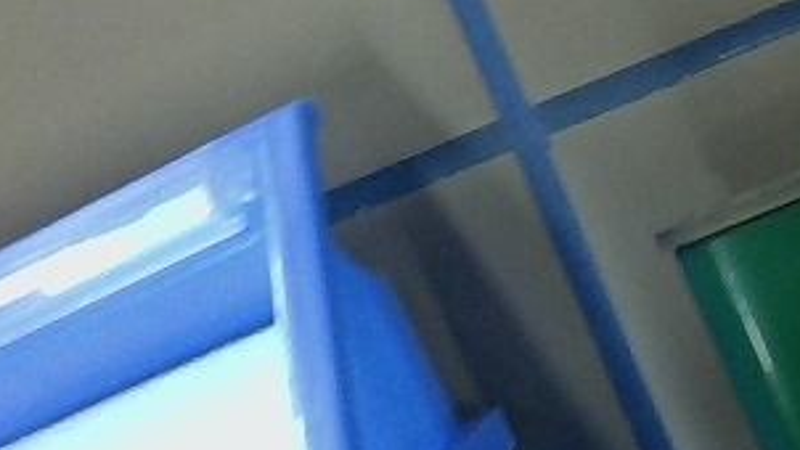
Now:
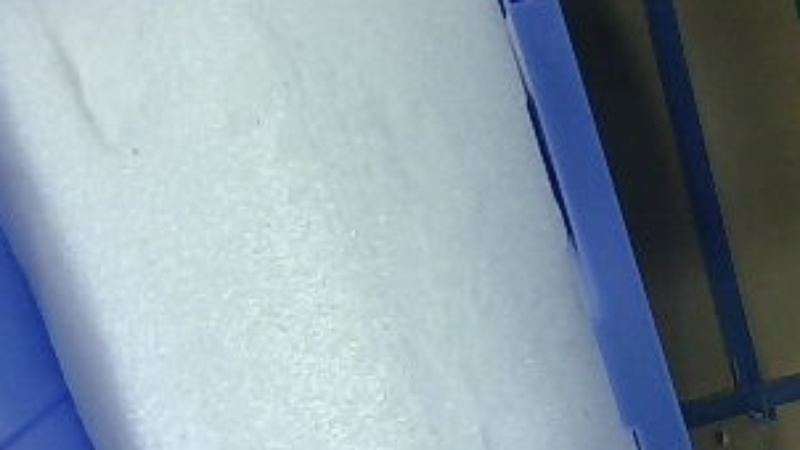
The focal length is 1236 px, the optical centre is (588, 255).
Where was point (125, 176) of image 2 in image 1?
out of view
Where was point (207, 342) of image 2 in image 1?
out of view
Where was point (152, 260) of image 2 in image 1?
out of view
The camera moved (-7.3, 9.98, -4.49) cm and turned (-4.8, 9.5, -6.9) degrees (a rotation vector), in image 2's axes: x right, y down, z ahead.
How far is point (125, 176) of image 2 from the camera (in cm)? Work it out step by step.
In image 1: out of view, so can't triangulate
Depth by eye ≈ 39.3 cm
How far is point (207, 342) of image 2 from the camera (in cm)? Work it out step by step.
In image 1: out of view, so can't triangulate
Depth by eye ≈ 40.3 cm
